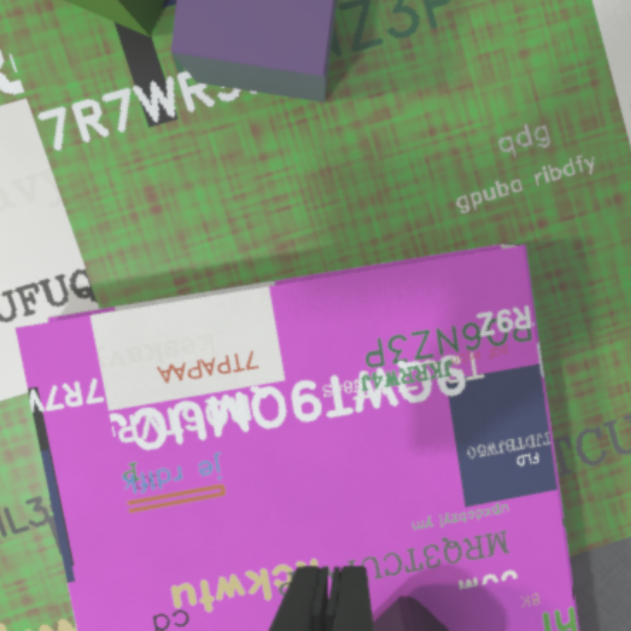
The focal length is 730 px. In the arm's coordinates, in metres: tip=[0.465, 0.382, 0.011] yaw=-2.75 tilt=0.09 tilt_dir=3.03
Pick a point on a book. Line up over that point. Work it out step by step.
Book: at (307, 448)
Where the gripper would land: (329, 489)
Error right in the picture ≈ -0.006 m
Error up in the picture ≈ 0.011 m
Picture right, in the arm's axes = (cos(yaw), sin(yaw)) = (cos(-2.75), sin(-2.75)) = (-0.924, -0.382)
Picture up, in the arm's axes = (-sin(yaw), cos(yaw)) = (0.382, -0.924)
Move = error right · picture right + error up · picture up = -0.006 · (-0.924, -0.382) + 0.011 · (0.382, -0.924) = (0.010, -0.008) m
New position = tip + move = (0.465, 0.382) + (0.010, -0.008) = (0.475, 0.374) m
Distance to move = √(0.010² + (-0.008)²) = 0.013 m
Lined up before the move (within 0.02 m)? 0.013 < 0.02, so yes
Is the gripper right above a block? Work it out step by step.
Block: at (257, 19)
Where the gripper would land: (329, 489)
Error right in the picture ≈ -0.017 m
Error up in the picture ≈ 0.125 m
Picture right, in the arm's axes = (cos(yaw), sin(yaw)) = (cos(-2.75), sin(-2.75)) = (-0.924, -0.382)
Picture up, in the arm's axes = (-sin(yaw), cos(yaw)) = (0.382, -0.924)
Move = error right · picture right + error up · picture up = -0.017 · (-0.924, -0.382) + 0.125 · (0.382, -0.924) = (0.063, -0.109) m
New position = tip + move = (0.465, 0.382) + (0.063, -0.109) = (0.528, 0.273) m
Distance to move = √(0.063² + (-0.109)²) = 0.126 m
Lined up (within 0.02 m)? 0.126 ≥ 0.02, so no
